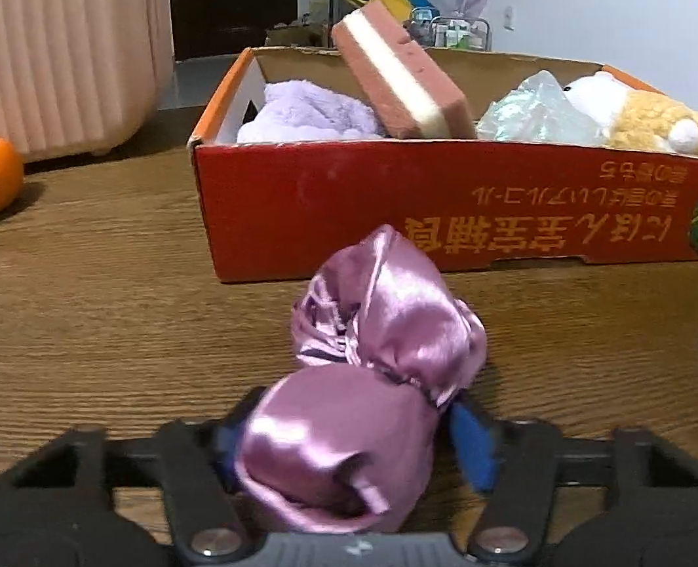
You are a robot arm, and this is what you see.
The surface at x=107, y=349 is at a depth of nineteen centimetres.
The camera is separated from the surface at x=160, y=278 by twenty-three centimetres.
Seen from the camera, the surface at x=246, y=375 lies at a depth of nineteen centimetres.
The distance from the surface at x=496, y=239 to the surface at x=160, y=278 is seventeen centimetres.
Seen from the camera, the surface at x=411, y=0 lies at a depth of two hundred fourteen centimetres.
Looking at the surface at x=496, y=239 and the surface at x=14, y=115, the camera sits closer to the surface at x=496, y=239.
